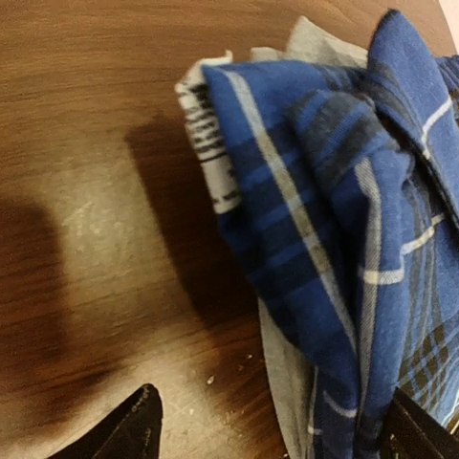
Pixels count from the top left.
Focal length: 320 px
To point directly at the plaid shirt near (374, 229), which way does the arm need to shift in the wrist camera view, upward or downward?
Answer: Shift up, then it points at the plaid shirt near (374, 229).
